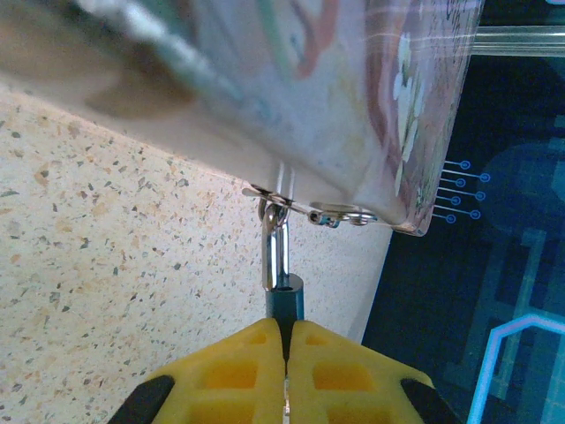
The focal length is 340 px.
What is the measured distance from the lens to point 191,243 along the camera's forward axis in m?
0.152

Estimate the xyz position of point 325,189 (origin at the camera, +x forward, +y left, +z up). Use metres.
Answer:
(0.069, -0.009, 0.004)

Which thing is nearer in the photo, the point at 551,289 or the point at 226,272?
the point at 226,272

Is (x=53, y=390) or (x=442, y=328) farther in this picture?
(x=442, y=328)

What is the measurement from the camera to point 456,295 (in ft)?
2.074

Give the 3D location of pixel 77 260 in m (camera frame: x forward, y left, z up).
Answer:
(0.107, 0.064, -0.015)

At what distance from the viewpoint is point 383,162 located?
0.078 meters

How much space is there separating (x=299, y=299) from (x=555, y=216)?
0.691 m

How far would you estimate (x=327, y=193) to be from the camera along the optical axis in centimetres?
7.1

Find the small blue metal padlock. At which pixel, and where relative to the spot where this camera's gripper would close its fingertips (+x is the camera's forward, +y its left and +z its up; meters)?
(285,301), offset (-0.004, 0.000, 0.011)

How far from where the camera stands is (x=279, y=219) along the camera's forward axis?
0.294 feet

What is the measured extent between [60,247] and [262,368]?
0.074m

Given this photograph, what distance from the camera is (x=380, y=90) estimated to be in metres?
0.068

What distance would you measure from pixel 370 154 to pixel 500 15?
0.763m

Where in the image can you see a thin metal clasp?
(310, 211)

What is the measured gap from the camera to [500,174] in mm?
642

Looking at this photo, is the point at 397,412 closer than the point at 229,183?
Yes

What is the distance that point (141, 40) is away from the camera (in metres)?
0.037

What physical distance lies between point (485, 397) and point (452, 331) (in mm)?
115
